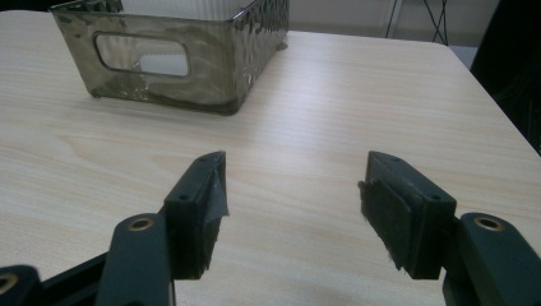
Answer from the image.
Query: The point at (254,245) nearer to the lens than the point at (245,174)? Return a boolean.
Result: True
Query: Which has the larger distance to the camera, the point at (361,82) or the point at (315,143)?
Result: The point at (361,82)
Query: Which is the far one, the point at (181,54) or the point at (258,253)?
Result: The point at (181,54)
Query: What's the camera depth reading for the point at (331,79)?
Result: 30.5 cm
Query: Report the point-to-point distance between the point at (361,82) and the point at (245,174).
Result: 18.6 cm
